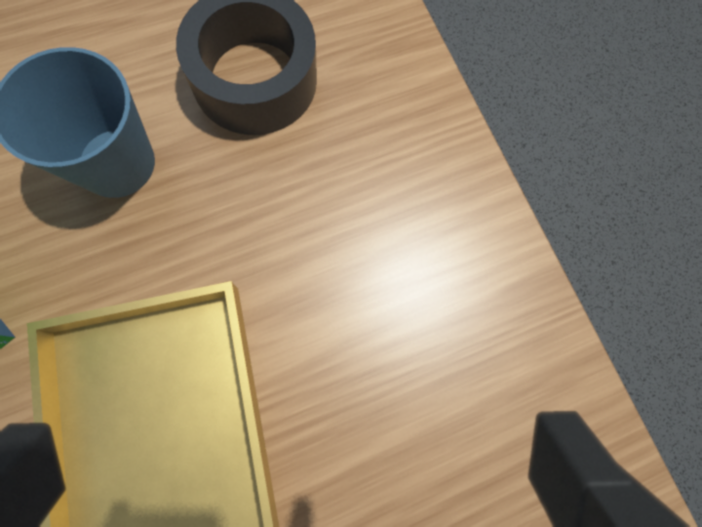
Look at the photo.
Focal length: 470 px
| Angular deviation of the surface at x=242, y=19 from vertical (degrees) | 0 |
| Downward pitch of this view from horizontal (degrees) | 76 |
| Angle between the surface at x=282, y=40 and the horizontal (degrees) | 90 |
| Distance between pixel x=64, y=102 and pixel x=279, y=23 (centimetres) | 18.0 |
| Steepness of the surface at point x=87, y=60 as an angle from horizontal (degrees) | 81 |
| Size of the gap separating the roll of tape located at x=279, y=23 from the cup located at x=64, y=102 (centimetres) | 4.5 |
